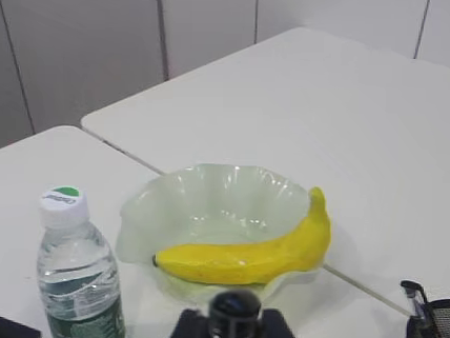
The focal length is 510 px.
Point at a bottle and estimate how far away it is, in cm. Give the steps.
Position in the image: (77, 270)
Edge pixels: (40, 289), (118, 279)
Size in pixels = sqrt((118 - 40)**2 + (289 - 279)**2) = 79 px
Real size ~ 5.8 cm
Depth = focal length * real size / size in pixels = 510 * 5.8 / 79 = 37.4 cm
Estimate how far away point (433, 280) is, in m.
0.549
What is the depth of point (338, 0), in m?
1.102
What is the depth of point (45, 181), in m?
0.692
